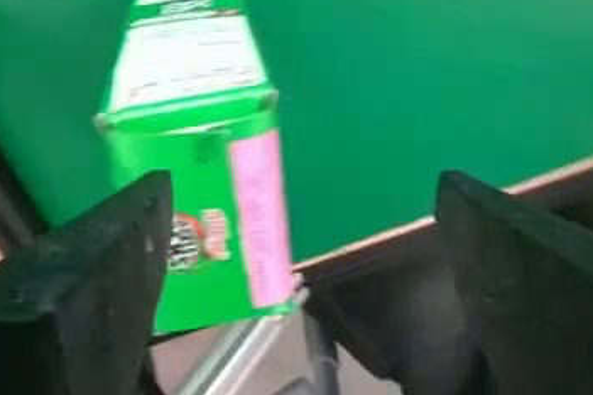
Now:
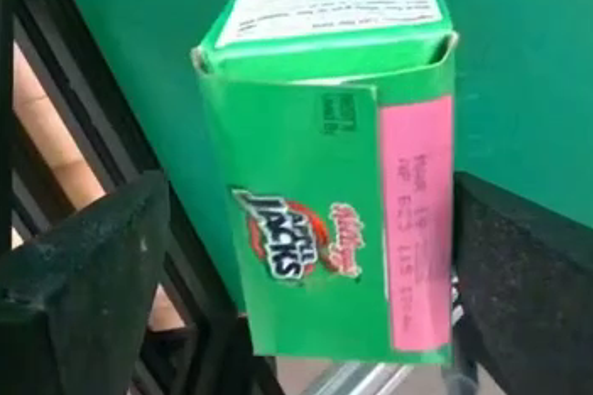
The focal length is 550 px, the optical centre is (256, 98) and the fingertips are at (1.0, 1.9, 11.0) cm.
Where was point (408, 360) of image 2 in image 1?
[264, 313]
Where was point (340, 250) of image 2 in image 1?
[213, 242]
